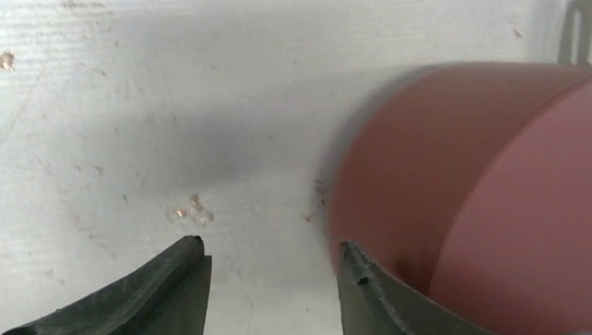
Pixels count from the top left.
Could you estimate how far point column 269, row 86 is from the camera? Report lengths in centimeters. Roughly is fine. About 21 cm.
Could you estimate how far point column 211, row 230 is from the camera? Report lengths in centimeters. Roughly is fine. About 22 cm.
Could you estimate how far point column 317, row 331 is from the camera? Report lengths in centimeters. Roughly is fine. About 25 cm.
